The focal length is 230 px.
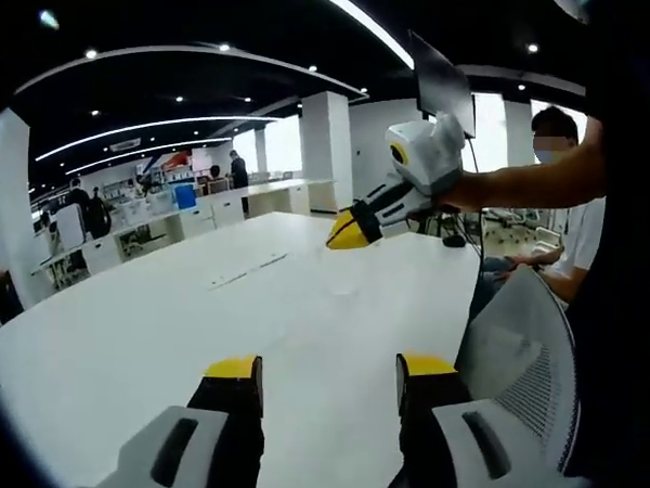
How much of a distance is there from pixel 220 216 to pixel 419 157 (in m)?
2.95

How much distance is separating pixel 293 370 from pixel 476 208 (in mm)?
363

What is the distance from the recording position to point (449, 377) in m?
0.07

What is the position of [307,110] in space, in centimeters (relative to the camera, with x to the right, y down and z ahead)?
(-39.6, -297.1, 447.0)

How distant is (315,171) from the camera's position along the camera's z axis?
4773 millimetres

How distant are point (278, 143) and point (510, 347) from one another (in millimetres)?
6427

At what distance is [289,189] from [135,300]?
3199 mm

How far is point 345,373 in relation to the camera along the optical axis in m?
0.32

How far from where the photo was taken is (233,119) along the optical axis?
214.28 inches

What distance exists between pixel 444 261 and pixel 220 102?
558.6cm

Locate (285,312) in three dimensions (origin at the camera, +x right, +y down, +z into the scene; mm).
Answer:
(-86, 150, 480)

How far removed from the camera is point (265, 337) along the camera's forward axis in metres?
0.40

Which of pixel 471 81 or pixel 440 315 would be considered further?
pixel 471 81

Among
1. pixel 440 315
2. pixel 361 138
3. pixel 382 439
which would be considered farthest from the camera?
pixel 361 138

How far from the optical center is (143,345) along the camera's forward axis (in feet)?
1.13

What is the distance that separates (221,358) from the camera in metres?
0.35

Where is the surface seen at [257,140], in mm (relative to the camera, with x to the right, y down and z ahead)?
(-1887, -2900, 5768)

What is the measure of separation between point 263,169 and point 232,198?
11.062ft

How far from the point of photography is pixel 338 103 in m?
4.30

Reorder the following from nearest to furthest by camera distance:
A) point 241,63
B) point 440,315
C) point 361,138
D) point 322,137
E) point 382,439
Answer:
point 382,439, point 440,315, point 241,63, point 322,137, point 361,138

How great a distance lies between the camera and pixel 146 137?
4371mm

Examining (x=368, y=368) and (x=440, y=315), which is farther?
(x=440, y=315)

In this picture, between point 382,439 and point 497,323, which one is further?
point 497,323
